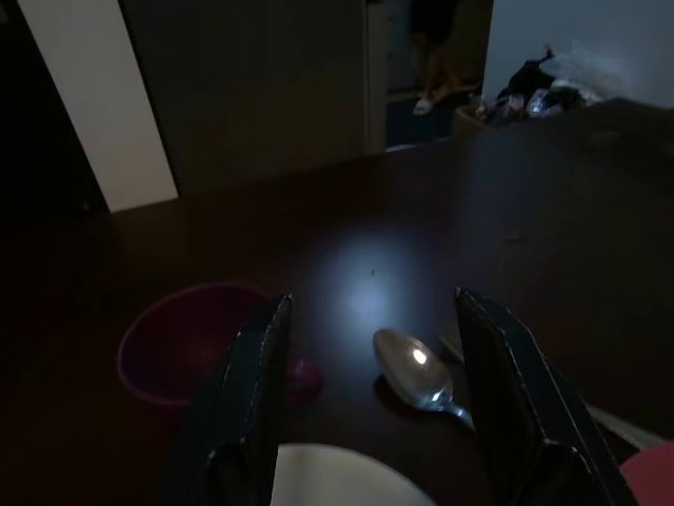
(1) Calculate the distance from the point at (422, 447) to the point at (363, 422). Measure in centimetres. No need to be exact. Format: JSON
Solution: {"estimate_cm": 4}
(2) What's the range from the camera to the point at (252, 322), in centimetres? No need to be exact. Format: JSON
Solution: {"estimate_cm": 9}
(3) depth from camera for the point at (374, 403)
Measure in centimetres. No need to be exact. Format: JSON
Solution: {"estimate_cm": 28}
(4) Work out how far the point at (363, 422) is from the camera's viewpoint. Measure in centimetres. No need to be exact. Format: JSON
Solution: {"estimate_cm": 27}
